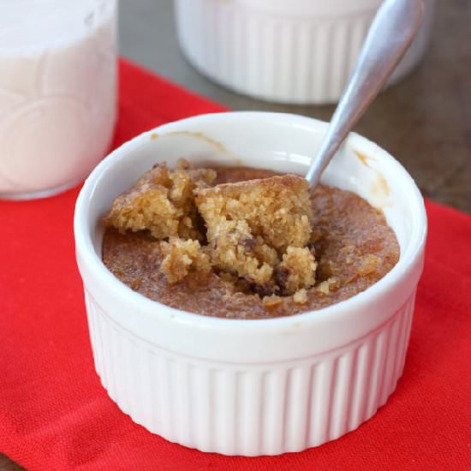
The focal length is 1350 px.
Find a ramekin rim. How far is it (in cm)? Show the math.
Position in the image: (241, 324)
Opposite edges: (74, 231), (420, 249)
Apparent span = √((420 - 74)² + (249 - 231)²) = 346 px
Physical span ≈ 8.9 cm
Depth = focal length · physical span / apparent span = 1350 · 8.9 / 346 = 34.7 cm
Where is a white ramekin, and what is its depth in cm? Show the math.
Position in the image: (252, 354)
Opposite edges: (213, 451), (303, 117)
Apparent span = √((303 - 213)² + (451 - 117)²) = 346 px
Physical span ≈ 9.1 cm
Depth = focal length · physical span / apparent span = 1350 · 9.1 / 346 = 35.5 cm
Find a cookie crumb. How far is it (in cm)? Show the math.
Position in the image: (182, 259)
Opposite edges: (163, 258), (209, 259)
Apparent span = √((209 - 163)² + (259 - 258)²) = 46 px
Physical span ≈ 1.2 cm
Depth = focal length · physical span / apparent span = 1350 · 1.2 / 46 = 35.2 cm
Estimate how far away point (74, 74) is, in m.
0.447
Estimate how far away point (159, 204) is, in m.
0.375
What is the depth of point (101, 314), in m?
0.358
